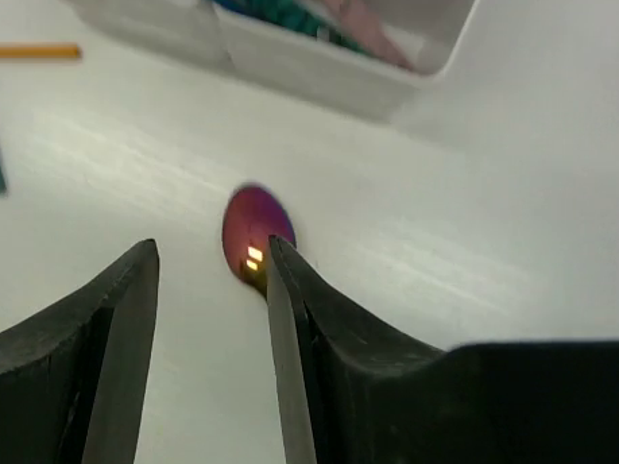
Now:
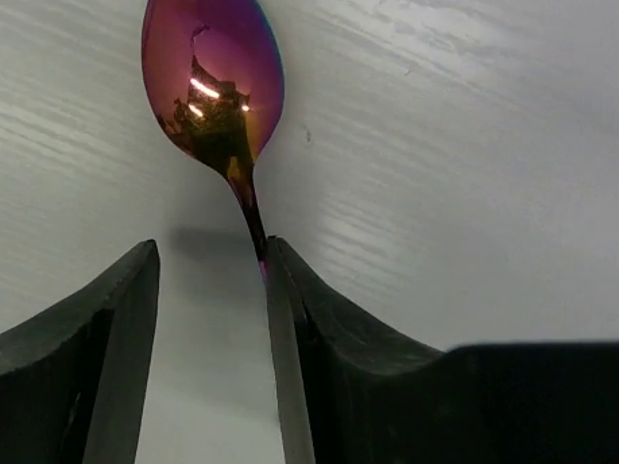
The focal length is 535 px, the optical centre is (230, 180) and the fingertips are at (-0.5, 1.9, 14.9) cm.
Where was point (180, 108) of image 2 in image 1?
[241, 262]
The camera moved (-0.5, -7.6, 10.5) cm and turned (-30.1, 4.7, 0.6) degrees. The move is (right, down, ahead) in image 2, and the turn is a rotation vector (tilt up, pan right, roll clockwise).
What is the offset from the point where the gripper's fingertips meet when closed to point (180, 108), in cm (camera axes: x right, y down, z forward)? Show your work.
Match in image 1: (241, 262)
Lens distortion: small
With the camera's turn undone = (241, 262) rotated by (30.1, -4.7, -0.6) degrees = (195, -30)
Disparity in y = -30 - 108 = -138 px
Pixels from centre = -30 - 180 = -210 px
Depth = (focal length · move down - pixels from centre · move ahead) / disparity = (535 · (-7.6) - (-210) · 10.5) / (-138) = (-4066 - (-2205)) / (-138) = -1861 / (-138) = 13.5 cm
Right of the camera = (x - centre x) · depth / focal length = (180 - 230) · 13.5 / 535 = -1.3 cm
Down from the camera = (y - centre y) · depth / focal length = (108 - 180) · 13.5 / 535 = -1.8 cm
From the fingertips = (right, down, depth) - fingertips = (-1.3, -1.8, 13.5) - (-0.5, 1.9, 14.9) = (-0.8, -3.7, -1.4) cm
Is that point where the fingertips would close? no
